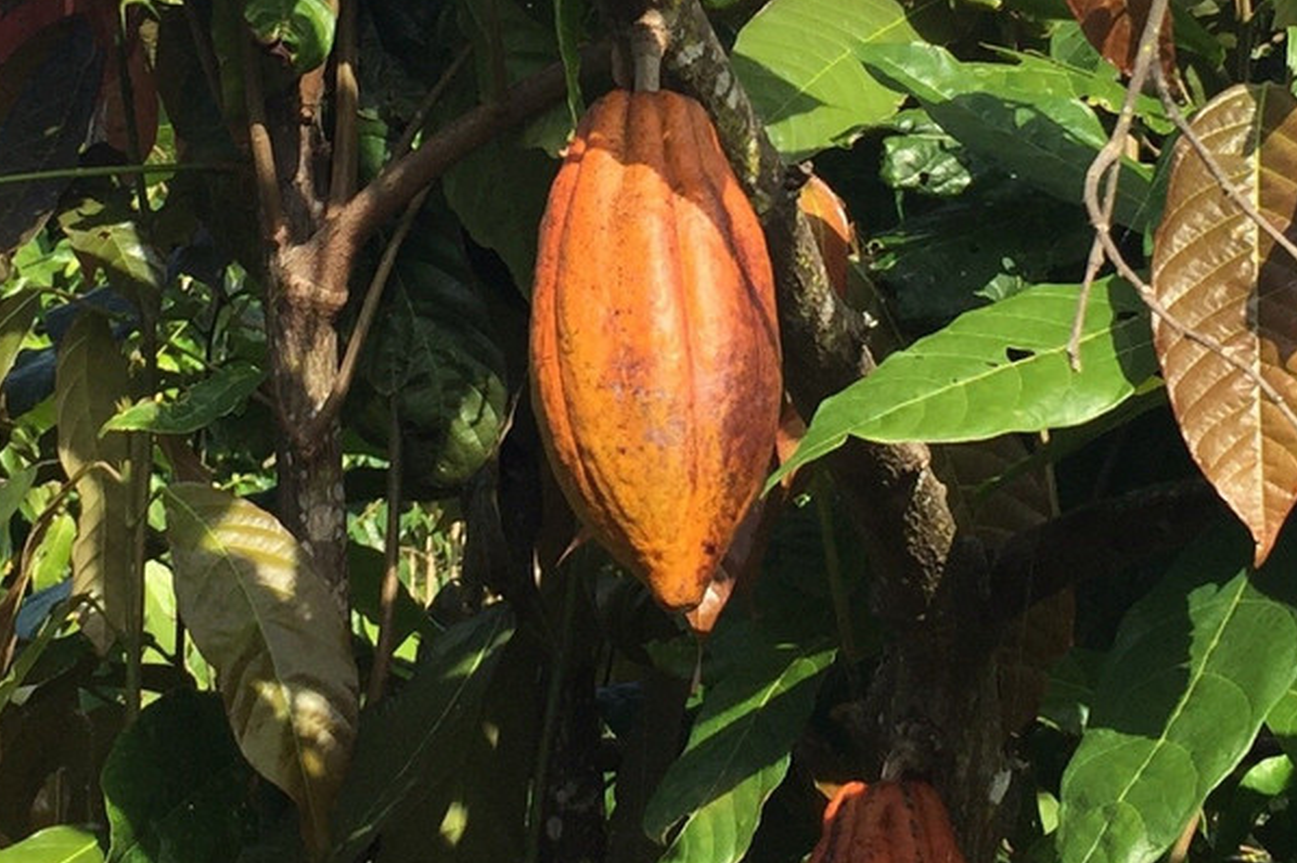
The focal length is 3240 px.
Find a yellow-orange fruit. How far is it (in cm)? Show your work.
Position in the image: (656, 339)
Edges: (638, 94), (675, 610)
Span in the image = √((675 - 638)² + (610 - 94)²) = 517 px
True span ≈ 18.5 cm
Depth = focal length · true span / span in the image = 3240 · 18.5 / 517 = 115.9 cm
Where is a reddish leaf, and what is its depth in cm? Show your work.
Position in the image: (1256, 295)
Edges: (1261, 85), (1261, 558)
Span in the image = 558 - 85 = 473 px
True span ≈ 17.9 cm
Depth = focal length · true span / span in the image = 3240 · 17.9 / 473 = 122.6 cm
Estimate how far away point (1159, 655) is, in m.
1.31
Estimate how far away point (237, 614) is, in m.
1.48
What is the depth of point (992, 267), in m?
1.54
